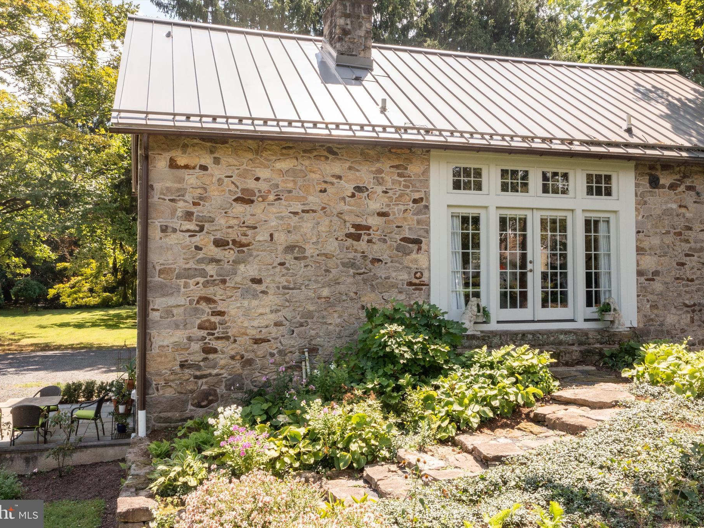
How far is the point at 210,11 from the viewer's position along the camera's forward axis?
20.9 meters

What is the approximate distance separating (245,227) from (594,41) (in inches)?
699

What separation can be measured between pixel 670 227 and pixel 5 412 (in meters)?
10.9

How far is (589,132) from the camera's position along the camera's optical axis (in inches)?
304

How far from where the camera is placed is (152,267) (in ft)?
19.9

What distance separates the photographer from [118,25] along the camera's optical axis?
15965mm

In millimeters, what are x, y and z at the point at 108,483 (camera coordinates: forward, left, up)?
(6450, 3044, -2746)

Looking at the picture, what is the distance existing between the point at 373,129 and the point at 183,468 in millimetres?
4561

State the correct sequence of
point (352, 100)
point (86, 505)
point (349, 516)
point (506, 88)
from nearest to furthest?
point (349, 516), point (86, 505), point (352, 100), point (506, 88)

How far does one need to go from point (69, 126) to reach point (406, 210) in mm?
12216

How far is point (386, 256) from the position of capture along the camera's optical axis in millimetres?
6908

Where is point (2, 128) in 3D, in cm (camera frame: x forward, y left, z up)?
(1437, 975, 378)

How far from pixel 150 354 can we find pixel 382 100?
15.0 ft

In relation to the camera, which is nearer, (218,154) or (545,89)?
(218,154)

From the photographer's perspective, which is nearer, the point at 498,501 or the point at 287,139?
the point at 498,501

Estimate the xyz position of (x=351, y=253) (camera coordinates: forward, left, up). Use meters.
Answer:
(6.79, 0.00, 0.14)

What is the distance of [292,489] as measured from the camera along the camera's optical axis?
3857mm

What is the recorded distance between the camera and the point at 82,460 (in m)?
6.90

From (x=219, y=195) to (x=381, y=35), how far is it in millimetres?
17450

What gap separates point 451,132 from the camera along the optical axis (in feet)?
23.2

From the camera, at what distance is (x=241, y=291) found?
6373 millimetres

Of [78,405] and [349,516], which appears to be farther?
[78,405]

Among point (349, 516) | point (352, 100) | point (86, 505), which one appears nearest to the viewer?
point (349, 516)
